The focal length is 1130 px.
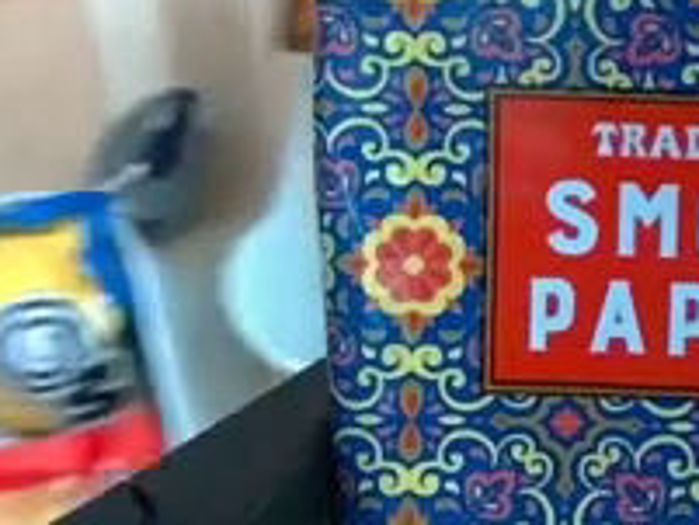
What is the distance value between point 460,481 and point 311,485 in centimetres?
1.0

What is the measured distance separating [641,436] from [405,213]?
0.022 meters

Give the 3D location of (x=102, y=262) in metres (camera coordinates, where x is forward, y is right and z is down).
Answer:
(0.246, -0.047, 0.000)

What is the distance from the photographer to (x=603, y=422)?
75mm

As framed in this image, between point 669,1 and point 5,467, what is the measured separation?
188mm

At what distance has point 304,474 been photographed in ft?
0.264

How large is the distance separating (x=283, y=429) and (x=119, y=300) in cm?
16.3

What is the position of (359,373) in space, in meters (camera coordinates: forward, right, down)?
(0.080, 0.001, 0.007)

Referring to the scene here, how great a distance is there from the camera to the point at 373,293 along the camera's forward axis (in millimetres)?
78

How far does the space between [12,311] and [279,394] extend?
16.0cm

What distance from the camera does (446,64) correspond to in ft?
0.244

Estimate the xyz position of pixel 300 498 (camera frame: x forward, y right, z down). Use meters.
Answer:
(0.079, -0.003, 0.016)

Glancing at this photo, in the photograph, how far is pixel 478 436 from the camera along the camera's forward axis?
77 mm

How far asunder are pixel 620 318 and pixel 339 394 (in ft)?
0.066

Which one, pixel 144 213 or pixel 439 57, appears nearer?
pixel 439 57

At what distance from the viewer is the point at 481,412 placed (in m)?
0.077

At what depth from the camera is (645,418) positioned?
0.243 ft

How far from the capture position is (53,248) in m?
0.244

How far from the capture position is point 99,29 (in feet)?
1.186
